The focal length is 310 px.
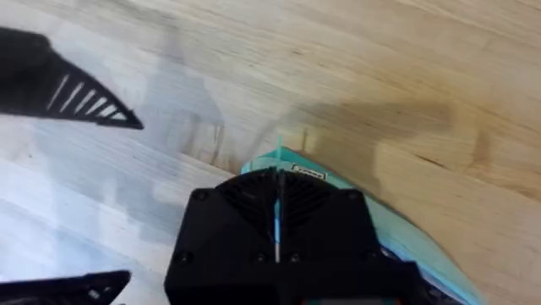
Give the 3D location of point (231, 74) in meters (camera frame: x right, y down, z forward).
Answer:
(-0.047, -0.080, 0.337)

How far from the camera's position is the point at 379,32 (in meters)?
0.316

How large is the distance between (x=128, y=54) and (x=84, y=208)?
0.611 feet

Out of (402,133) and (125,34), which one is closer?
(402,133)

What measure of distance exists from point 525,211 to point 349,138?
0.182 m

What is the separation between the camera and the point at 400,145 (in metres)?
0.315

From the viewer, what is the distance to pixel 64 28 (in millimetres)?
364

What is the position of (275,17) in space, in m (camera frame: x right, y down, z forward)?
(0.001, -0.139, 0.329)

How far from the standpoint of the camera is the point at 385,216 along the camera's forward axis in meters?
0.280

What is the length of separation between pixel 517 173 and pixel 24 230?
54.8cm

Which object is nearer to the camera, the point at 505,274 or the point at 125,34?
the point at 505,274

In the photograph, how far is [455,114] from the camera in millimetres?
308

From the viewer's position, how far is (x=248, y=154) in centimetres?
33.5

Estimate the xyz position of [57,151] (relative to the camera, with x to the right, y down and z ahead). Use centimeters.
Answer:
(-25.6, 0.4, 36.5)

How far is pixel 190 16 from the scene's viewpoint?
0.342 meters

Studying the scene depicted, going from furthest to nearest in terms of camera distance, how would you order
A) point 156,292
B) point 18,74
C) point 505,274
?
1. point 156,292
2. point 505,274
3. point 18,74

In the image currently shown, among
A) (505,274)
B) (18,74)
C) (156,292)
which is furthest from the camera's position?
(156,292)

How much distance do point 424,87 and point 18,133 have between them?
1.528 ft

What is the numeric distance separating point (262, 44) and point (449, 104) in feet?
0.657

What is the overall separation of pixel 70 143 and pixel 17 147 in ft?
0.234

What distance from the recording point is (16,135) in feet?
1.223

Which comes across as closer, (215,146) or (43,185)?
(215,146)

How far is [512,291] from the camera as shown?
30.4 centimetres
